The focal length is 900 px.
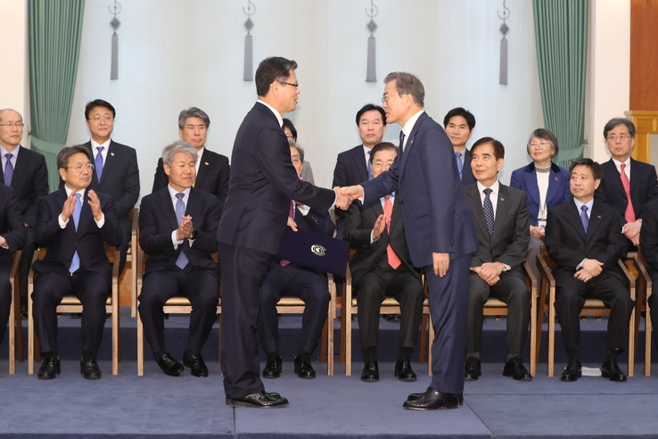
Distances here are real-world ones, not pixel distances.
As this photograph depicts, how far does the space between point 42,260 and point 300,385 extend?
5.43 feet

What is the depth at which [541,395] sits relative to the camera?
4.53m

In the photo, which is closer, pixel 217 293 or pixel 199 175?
pixel 217 293

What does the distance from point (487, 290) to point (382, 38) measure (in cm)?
338

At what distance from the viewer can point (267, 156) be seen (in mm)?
3945

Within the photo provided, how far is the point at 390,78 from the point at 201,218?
5.47ft

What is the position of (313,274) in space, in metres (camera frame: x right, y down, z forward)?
(-0.09, 0.31, 5.12)

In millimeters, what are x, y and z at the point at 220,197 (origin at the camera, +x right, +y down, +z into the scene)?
(-722, -146, 5975)

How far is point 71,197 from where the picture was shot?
480cm

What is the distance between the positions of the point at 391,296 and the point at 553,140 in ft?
5.72

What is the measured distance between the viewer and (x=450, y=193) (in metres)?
4.02

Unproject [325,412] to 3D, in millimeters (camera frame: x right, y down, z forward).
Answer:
(-14, 870, 4064)

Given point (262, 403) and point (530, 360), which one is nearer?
point (262, 403)

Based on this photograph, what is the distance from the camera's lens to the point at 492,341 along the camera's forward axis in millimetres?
5434

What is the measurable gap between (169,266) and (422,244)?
1731mm

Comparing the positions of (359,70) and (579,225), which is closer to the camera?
(579,225)

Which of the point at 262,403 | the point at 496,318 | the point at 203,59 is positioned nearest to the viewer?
the point at 262,403

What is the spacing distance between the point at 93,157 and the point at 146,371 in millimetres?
1658

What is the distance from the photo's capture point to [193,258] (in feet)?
17.0

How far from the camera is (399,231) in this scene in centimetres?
513

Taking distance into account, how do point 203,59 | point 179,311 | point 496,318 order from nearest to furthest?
point 179,311 < point 496,318 < point 203,59

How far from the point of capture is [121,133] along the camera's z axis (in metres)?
7.60

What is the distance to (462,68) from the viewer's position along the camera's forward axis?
25.5 feet
